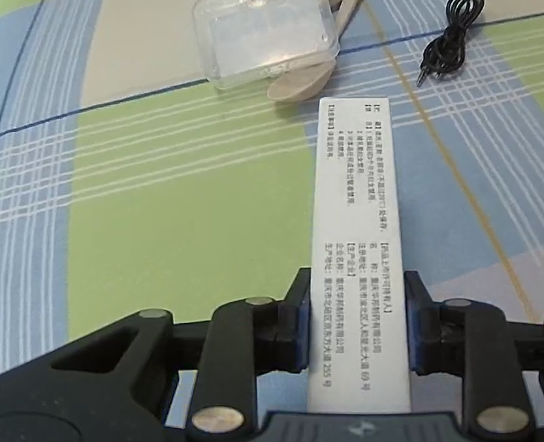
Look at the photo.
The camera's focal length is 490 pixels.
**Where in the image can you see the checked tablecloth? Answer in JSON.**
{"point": [109, 151]}

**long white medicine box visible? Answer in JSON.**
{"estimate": true}

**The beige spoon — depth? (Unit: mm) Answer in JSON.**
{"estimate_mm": 284}

